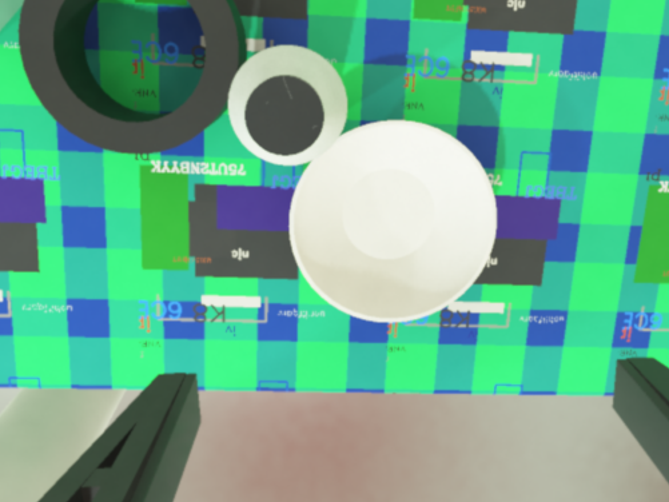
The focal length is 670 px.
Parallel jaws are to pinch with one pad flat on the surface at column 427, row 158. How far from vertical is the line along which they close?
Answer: 37 deg
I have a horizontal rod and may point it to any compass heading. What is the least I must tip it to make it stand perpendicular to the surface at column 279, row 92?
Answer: 90 deg
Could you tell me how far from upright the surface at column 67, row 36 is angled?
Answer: 0 deg
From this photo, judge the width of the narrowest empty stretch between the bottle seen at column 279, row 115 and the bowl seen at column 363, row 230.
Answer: 0.7cm
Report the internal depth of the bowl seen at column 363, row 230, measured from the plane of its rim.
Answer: 2.5cm
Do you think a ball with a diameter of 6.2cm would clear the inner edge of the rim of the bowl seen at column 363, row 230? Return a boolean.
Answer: true
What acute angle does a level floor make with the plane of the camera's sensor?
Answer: 17 deg
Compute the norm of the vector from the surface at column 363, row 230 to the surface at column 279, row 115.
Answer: 17.5cm
